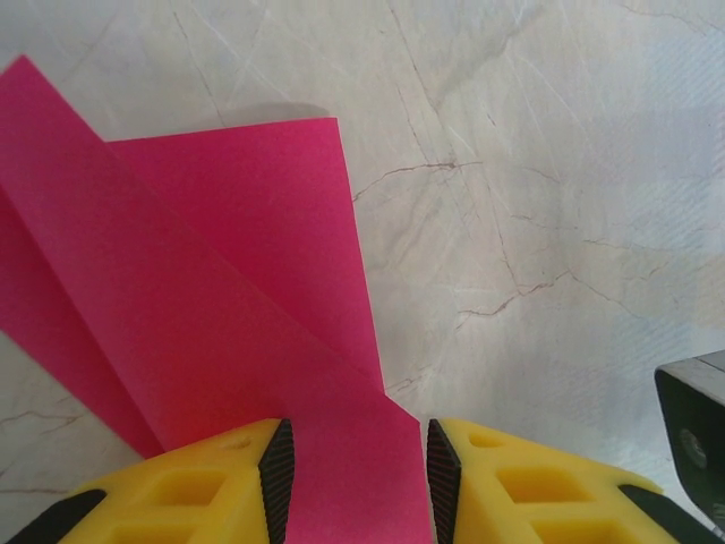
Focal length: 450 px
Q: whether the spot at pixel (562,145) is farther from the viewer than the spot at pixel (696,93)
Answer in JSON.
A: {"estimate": false}
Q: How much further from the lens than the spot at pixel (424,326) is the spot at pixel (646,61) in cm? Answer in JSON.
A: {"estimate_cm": 7.4}
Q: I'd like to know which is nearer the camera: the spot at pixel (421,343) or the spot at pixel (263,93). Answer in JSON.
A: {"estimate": "spot at pixel (263,93)"}
